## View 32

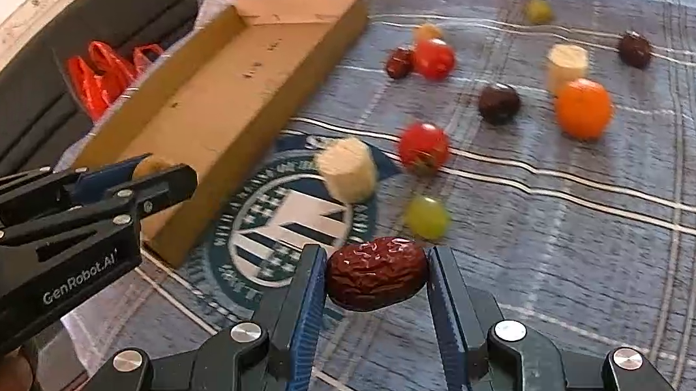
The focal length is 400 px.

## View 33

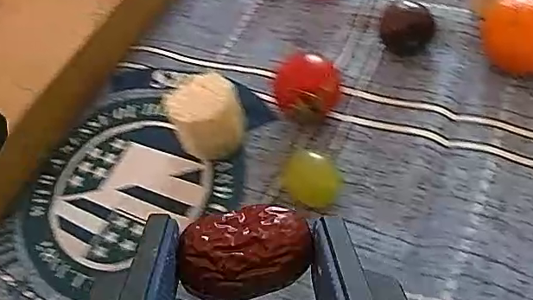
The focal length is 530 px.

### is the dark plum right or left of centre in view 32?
right

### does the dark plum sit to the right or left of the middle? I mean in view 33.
right

